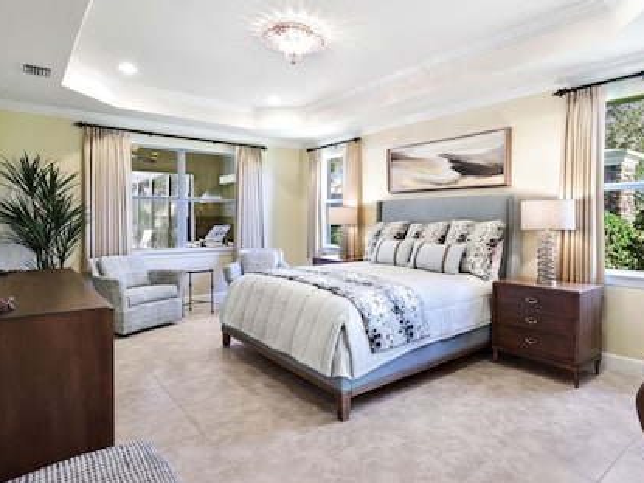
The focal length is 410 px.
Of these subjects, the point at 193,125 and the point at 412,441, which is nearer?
the point at 412,441

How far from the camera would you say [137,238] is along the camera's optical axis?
594 centimetres

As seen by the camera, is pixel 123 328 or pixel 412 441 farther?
pixel 123 328

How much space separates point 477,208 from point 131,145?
4405 millimetres

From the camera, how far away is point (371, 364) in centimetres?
270

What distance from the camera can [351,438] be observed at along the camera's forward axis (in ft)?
7.81

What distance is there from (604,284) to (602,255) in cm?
25

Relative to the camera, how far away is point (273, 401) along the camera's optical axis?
9.54 feet

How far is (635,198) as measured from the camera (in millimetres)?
3109

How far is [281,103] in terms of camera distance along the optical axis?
5598mm

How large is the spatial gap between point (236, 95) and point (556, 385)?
4648 mm

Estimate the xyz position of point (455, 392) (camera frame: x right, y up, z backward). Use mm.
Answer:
(982, -1089, -2918)

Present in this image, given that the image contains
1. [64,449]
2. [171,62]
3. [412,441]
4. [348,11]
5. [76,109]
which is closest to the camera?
[64,449]

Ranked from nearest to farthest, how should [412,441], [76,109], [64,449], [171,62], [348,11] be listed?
[64,449], [412,441], [348,11], [171,62], [76,109]

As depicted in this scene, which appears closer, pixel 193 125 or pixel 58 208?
pixel 58 208

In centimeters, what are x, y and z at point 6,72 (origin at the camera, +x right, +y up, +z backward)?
(-265, 145, -382)

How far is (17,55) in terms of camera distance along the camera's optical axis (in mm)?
3439

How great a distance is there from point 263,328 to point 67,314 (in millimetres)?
1692

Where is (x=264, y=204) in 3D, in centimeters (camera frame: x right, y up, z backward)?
(-85, 59, -657)

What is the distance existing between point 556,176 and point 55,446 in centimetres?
387

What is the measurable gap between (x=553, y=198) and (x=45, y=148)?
17.8ft

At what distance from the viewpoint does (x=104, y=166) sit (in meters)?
5.28

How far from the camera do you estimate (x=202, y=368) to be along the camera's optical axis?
11.7 ft
